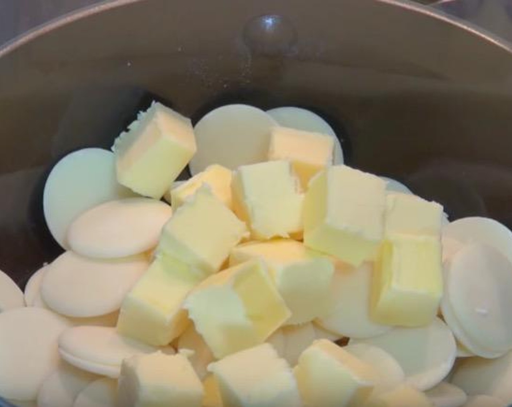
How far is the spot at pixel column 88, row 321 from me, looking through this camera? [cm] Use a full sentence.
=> The camera sees the spot at pixel column 88, row 321 at a depth of 33.1 centimetres.
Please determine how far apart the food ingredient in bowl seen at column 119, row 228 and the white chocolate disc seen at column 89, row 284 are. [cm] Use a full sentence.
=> The distance separating the food ingredient in bowl seen at column 119, row 228 and the white chocolate disc seen at column 89, row 284 is roughly 1.8 centimetres.
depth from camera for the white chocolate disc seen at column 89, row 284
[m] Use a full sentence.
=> The distance from the camera to the white chocolate disc seen at column 89, row 284 is 0.328 metres.
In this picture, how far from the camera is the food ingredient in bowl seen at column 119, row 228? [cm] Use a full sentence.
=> The depth of the food ingredient in bowl seen at column 119, row 228 is 33.5 centimetres.
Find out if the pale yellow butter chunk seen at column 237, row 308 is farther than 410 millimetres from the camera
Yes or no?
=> No.
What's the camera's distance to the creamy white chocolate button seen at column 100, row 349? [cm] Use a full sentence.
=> Measured from the camera, the creamy white chocolate button seen at column 100, row 349 is 30.9 centimetres away.
